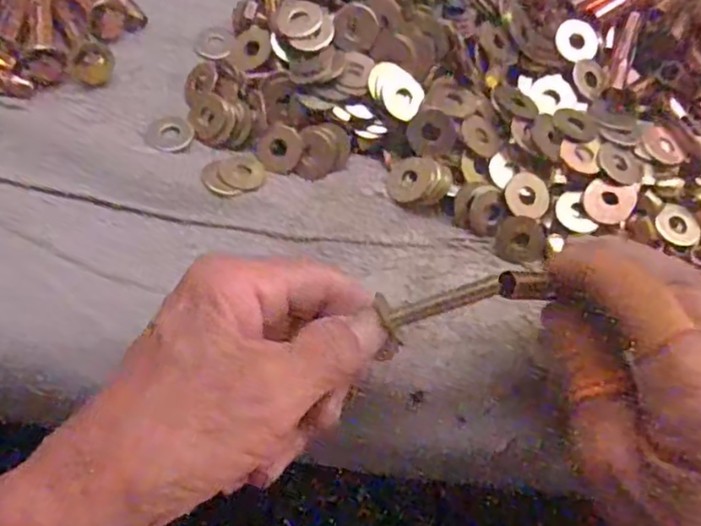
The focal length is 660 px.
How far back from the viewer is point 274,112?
0.998 ft

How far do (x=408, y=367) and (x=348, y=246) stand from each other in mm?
58

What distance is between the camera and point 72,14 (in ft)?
1.055

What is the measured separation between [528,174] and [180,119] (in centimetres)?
16.2

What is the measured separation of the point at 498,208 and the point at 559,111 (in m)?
0.055

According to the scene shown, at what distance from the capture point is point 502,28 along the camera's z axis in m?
0.311

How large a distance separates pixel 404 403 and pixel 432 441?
2.0 cm

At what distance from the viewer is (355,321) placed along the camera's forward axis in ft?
0.746

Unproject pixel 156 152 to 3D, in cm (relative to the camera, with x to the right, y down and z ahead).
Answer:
(-8.9, -5.0, 30.4)

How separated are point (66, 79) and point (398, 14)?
15.7 cm

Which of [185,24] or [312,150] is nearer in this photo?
[312,150]

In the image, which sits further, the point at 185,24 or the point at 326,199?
the point at 185,24

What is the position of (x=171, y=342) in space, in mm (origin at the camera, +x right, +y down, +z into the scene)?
(-53, 23, 197)

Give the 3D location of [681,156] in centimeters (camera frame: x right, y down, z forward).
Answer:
(15.1, -4.9, 30.3)

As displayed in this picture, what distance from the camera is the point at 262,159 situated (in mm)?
304

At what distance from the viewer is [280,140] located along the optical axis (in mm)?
303

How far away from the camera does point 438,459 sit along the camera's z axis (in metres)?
0.277

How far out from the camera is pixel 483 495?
28.1 centimetres

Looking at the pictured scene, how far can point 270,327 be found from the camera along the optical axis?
8.41 inches

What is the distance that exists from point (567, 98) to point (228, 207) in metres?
0.164
